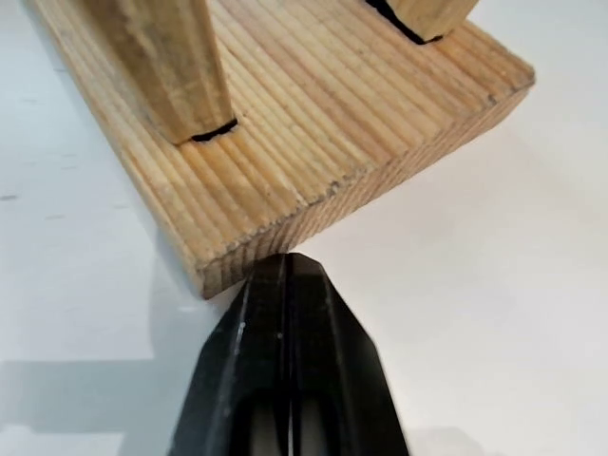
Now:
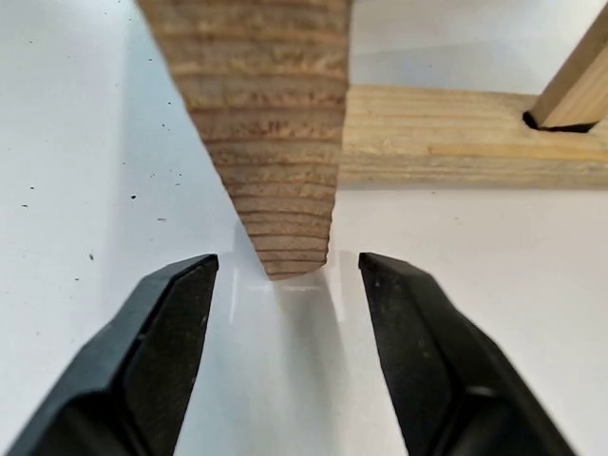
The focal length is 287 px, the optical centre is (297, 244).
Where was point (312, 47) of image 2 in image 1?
moved
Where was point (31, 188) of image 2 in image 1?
out of view
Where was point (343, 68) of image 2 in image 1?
moved
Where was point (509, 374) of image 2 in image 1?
on the gripper
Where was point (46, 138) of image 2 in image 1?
out of view
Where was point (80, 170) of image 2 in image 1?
out of view
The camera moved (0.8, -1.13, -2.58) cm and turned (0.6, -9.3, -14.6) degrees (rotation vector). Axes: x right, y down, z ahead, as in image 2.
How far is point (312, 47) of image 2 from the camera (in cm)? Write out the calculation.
Same point in image 1: it moved, so can't triangulate
Depth ≈ 4.6 cm
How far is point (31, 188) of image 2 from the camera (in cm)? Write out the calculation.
Same point in image 1: out of view, so can't triangulate
Depth ≈ 13.7 cm
